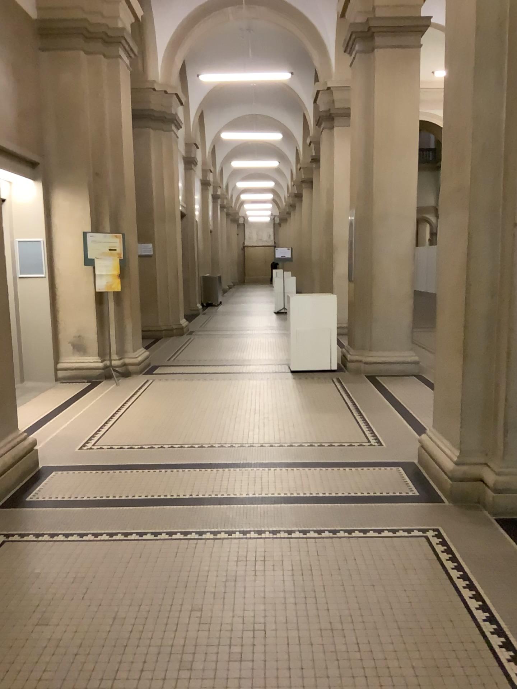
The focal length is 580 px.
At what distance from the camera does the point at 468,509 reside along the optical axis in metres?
3.35

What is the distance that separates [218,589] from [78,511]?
1.20m

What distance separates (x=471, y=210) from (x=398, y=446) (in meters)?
1.94

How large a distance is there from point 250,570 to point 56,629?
875 mm

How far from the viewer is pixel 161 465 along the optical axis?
4102mm

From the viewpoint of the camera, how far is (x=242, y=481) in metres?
3.81

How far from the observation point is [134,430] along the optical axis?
193 inches

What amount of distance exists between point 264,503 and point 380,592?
1.08 m

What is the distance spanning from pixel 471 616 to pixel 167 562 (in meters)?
1.38

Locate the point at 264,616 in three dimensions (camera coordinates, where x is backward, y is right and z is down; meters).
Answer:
(-2.36, 0.02, 1.12)

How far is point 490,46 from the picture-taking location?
10.5ft

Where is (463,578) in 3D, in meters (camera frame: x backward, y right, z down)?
(-2.60, 0.92, 1.07)

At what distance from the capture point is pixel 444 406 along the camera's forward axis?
3.82 meters

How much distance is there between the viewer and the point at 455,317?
3.50m

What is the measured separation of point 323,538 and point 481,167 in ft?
7.33

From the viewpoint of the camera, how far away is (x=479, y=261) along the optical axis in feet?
10.9

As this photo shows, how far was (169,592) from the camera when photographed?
254 centimetres

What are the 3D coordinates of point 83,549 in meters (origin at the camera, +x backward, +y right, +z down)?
(-2.93, -0.89, 1.05)
